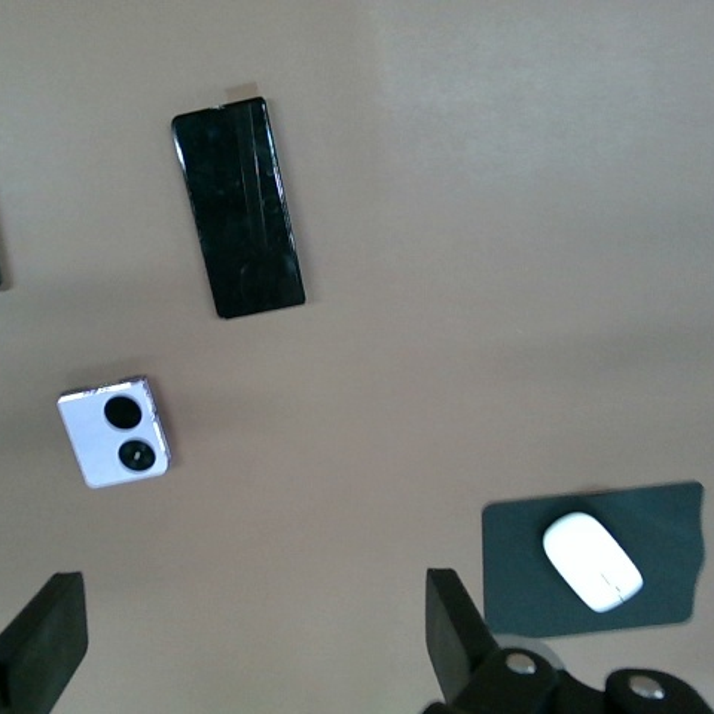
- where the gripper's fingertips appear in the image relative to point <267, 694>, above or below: above
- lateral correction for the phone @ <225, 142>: 41 mm to the left
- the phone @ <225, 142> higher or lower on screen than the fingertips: higher
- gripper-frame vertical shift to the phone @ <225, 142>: 201 mm up
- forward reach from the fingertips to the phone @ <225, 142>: 276 mm
